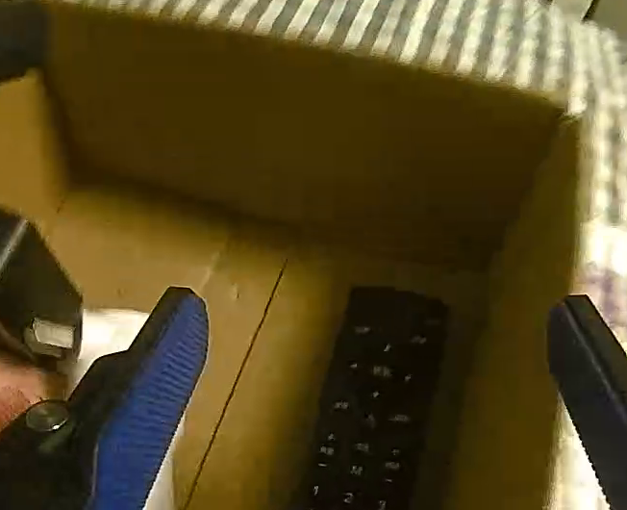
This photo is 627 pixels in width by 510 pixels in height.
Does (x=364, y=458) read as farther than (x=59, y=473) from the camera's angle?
Yes

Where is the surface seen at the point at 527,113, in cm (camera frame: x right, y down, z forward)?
(6.7, -4.4, 17.5)

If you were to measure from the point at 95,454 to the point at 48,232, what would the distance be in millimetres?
213

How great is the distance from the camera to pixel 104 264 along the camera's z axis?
25.6 centimetres

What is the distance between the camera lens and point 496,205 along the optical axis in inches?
8.35

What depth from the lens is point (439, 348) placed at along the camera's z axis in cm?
22.8

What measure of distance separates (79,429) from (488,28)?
1.181 feet

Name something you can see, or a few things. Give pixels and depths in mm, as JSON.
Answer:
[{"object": "open cardboard box", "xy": [304, 75], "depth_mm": 190}, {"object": "black remote", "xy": [371, 460], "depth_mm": 205}]

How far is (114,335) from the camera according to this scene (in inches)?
7.96

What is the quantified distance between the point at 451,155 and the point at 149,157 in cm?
13.2

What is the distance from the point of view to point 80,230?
0.863 feet

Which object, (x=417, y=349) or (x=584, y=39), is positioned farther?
(x=584, y=39)

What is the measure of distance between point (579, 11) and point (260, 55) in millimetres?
1693

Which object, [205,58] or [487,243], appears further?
[487,243]

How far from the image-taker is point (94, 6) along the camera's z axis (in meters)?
0.191

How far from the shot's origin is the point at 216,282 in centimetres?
25.7

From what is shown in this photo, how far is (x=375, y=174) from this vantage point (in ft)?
0.718

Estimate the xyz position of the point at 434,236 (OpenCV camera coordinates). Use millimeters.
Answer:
(48, -7, 237)
